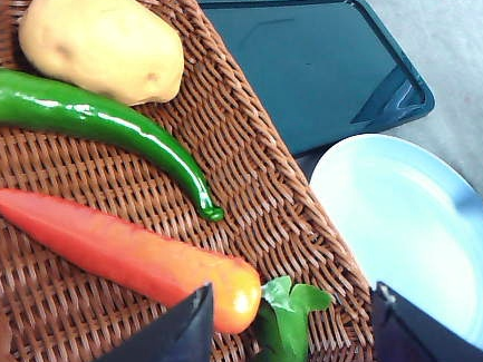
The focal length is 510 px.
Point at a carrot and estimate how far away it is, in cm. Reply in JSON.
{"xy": [124, 257], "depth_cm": 24.5}
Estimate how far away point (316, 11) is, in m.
0.512
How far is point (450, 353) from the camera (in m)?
0.080
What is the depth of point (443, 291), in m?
0.397
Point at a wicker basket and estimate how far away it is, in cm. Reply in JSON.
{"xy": [297, 242], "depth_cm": 29.7}
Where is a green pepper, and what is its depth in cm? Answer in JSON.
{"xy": [75, 115], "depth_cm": 27.8}
